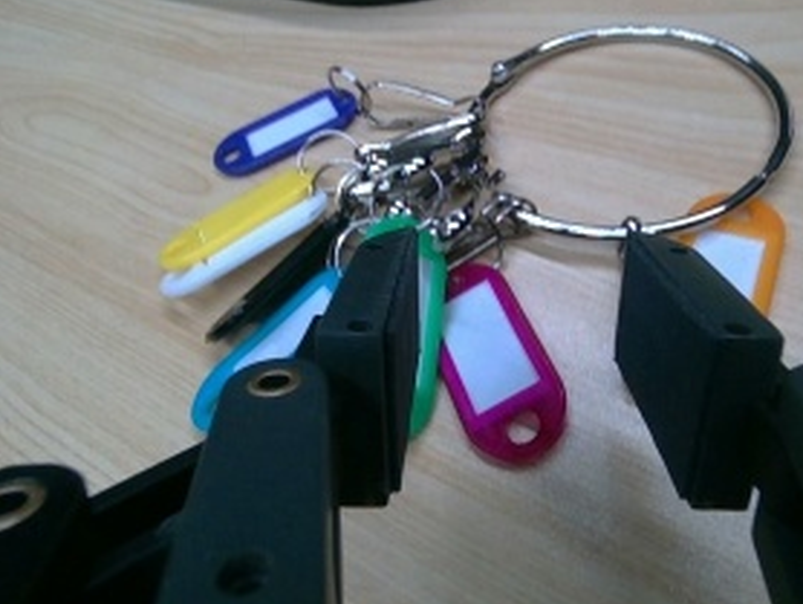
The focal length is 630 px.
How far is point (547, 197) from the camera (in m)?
0.16
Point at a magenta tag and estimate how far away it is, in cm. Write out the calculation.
Pixel: (498, 371)
Edge pixels: (448, 389), (538, 343)
Size in the image = √((538 - 448)² + (389 - 343)²) = 101 px
Physical size ≈ 2.1 cm
Depth = focal length · physical size / size in the image = 630 · 2.1 / 101 = 13.1 cm
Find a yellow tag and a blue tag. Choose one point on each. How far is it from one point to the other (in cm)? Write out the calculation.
Yellow tag: at (238, 218), depth ≈ 16.7 cm
Blue tag: at (270, 140), depth ≈ 19.2 cm
Difference across the image ≈ 2.6 cm
Depth difference = 19.2 - 16.7 = 2.5 cm
Total distance = √(difference across the image² + depth difference²) = √(2.6² + 2.5²) = 3.6 cm
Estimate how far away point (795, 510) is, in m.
0.07
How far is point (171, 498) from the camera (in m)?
0.07
